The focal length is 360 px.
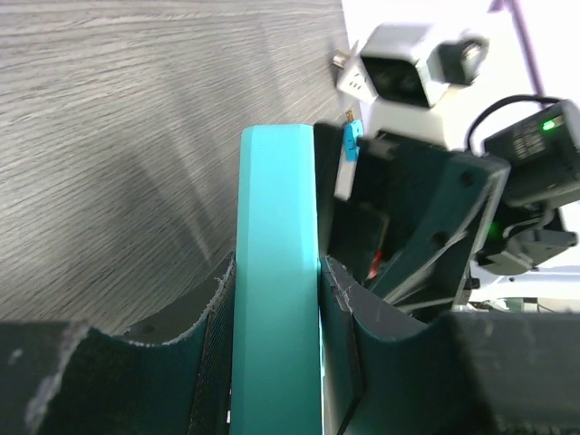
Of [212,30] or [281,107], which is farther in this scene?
[281,107]

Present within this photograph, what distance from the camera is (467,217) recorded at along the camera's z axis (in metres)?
0.168

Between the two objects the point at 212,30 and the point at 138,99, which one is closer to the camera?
the point at 138,99

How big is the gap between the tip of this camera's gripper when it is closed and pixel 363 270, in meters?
0.099

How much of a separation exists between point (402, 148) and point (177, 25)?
0.149 meters

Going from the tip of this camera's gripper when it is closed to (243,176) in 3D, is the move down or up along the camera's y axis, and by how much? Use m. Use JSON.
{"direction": "up", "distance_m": 0.035}

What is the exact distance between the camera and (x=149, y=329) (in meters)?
0.073

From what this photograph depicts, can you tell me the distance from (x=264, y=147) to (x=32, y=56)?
0.092m

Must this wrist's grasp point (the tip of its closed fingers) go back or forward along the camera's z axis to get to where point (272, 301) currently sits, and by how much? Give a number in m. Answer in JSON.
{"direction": "back", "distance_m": 0.029}

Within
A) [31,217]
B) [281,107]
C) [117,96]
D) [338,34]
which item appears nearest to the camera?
[31,217]

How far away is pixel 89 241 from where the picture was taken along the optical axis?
5.76 inches

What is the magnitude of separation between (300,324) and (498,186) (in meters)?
0.122

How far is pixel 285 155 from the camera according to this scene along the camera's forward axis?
14.3 cm

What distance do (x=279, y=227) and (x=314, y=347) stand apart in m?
0.044

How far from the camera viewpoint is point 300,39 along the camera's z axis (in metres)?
0.389

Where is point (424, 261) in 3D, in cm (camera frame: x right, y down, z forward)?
(6.5, 2.0, 17.2)

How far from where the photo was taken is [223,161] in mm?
238

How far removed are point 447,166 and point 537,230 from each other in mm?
160

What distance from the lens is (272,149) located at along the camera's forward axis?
0.145 metres

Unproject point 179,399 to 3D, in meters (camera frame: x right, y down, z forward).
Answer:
(-0.019, 0.031, 0.060)

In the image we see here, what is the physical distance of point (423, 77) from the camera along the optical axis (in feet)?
0.608

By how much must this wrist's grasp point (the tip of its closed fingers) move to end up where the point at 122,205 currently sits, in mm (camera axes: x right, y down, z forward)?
(-74, -25, 14)

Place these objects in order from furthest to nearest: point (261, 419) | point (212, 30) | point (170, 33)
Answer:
1. point (212, 30)
2. point (170, 33)
3. point (261, 419)

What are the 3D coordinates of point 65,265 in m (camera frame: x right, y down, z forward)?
(-0.087, 0.018, 0.137)

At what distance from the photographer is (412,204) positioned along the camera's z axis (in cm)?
20.6

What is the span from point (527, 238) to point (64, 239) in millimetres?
311

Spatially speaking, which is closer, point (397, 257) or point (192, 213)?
point (397, 257)
